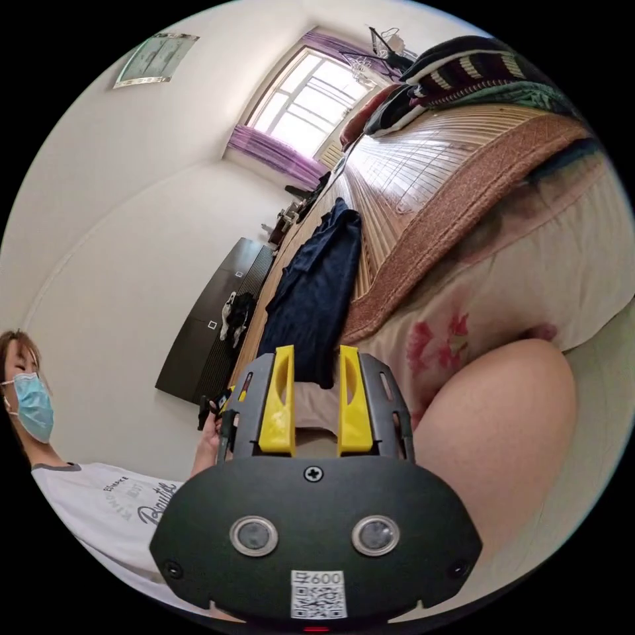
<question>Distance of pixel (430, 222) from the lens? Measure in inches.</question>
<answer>6.2 inches</answer>
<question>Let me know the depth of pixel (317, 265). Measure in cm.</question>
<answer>53.7 centimetres</answer>
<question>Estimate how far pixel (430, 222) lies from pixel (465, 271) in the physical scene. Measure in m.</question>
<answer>0.065 metres</answer>
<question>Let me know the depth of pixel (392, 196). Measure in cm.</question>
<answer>27.1 centimetres</answer>
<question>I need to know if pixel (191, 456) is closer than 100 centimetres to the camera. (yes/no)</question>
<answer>No</answer>
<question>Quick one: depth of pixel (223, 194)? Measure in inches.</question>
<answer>117.7 inches</answer>
